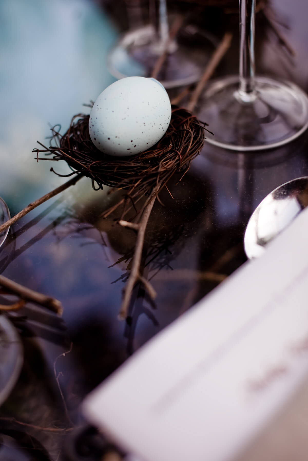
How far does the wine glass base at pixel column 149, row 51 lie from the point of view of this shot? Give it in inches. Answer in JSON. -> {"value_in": 18.9}
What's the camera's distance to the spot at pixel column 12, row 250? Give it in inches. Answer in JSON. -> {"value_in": 12.9}
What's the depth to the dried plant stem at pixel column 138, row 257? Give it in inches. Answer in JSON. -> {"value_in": 11.6}
